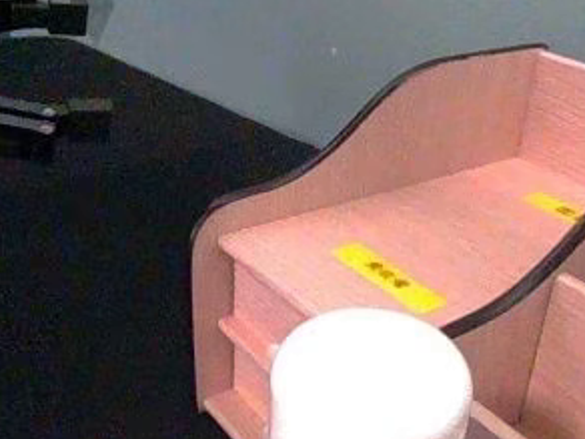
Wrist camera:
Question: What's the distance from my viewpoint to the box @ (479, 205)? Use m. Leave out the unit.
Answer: 0.341

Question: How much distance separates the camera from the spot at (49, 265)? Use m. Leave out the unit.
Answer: 0.442

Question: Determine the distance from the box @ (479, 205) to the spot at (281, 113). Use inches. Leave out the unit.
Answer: 12.7

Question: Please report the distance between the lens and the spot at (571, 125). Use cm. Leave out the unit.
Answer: 36.2

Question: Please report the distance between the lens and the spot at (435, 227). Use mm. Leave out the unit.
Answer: 319

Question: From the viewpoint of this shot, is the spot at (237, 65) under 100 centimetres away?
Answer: Yes.

